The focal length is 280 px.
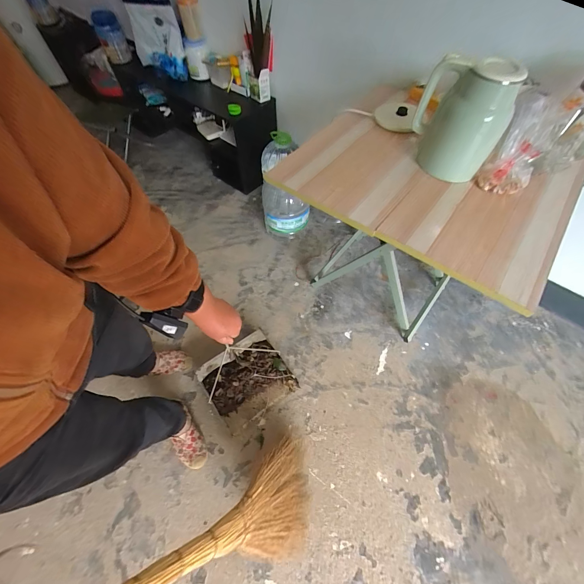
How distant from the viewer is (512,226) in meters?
0.66

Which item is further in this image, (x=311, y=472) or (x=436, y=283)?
(x=436, y=283)

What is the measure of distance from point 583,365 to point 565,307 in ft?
0.99

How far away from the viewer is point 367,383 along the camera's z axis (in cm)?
113.6

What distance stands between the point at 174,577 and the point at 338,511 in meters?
0.58

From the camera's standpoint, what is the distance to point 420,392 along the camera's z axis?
1121mm

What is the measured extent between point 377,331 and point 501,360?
0.54 m

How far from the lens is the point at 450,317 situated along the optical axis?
1288mm

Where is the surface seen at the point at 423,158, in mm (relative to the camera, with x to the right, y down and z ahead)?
(380, -386, 812)

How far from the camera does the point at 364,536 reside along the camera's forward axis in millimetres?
876

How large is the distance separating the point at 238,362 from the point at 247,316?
10.38 inches

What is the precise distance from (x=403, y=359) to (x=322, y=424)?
0.43m

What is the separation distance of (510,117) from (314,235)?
3.172ft

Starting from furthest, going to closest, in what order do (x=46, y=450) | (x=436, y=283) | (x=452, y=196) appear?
(x=436, y=283)
(x=452, y=196)
(x=46, y=450)

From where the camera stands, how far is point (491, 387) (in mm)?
1139

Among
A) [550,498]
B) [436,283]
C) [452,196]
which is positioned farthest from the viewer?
[436,283]

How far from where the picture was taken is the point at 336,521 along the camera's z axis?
0.90 m

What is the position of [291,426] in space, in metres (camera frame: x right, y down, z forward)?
(-0.002, 0.504, 1.049)

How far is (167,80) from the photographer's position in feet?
5.38

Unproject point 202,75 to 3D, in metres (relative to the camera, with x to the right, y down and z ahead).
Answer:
(-0.485, -1.170, 1.517)

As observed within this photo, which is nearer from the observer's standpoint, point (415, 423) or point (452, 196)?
point (452, 196)

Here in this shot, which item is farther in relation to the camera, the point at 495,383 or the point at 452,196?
the point at 495,383

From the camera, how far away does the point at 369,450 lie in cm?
100.7
